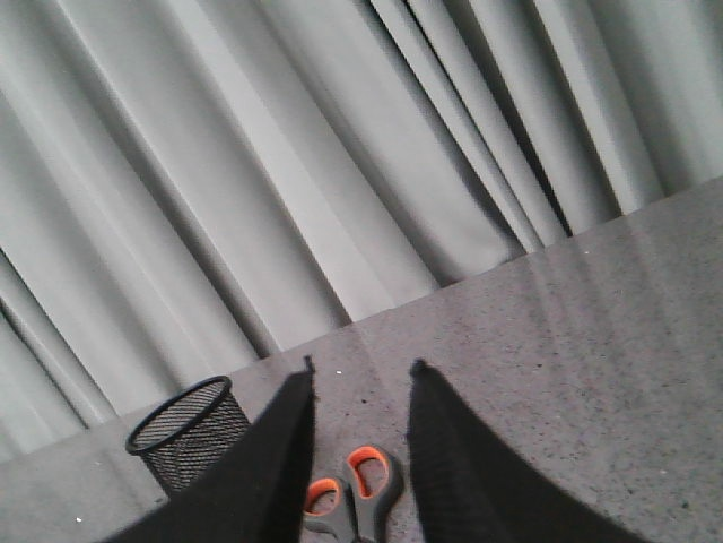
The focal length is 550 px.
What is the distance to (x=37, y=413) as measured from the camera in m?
0.920

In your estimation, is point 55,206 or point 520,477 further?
point 55,206

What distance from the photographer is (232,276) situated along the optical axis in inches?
31.48

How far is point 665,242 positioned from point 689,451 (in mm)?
283

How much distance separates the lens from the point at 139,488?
60.2cm

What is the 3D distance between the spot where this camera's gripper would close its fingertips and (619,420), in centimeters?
27.4

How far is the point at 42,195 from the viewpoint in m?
0.810

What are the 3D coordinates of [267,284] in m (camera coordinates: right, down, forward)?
(-0.135, 0.034, 0.759)

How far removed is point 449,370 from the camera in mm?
501

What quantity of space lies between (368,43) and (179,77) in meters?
0.249

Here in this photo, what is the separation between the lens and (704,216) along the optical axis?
20.91 inches

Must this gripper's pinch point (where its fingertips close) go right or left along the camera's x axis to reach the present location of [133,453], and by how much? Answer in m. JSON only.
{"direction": "left", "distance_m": 0.173}

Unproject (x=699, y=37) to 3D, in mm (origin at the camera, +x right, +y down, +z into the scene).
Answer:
(345, -229, 576)

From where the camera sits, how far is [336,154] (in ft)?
2.274

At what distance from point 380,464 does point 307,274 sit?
0.386m

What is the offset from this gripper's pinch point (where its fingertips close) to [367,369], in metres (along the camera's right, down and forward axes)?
(0.001, 0.085, 0.476)

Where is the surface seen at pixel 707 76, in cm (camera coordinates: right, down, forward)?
(36.0, -19.3, 58.6)

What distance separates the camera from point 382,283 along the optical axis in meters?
0.722

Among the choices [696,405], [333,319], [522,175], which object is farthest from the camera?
[333,319]

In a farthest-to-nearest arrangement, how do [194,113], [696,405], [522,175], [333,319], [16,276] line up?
[16,276]
[333,319]
[194,113]
[522,175]
[696,405]

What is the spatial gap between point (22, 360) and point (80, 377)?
10.2 centimetres

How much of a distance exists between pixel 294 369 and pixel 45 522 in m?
0.326

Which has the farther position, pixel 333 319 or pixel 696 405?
pixel 333 319

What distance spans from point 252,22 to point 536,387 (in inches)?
20.95

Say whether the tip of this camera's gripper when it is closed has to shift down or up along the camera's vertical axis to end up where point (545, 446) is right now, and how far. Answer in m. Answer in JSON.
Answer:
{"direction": "down", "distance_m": 0.084}

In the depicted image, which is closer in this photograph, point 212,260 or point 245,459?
point 245,459

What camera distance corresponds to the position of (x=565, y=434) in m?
0.346
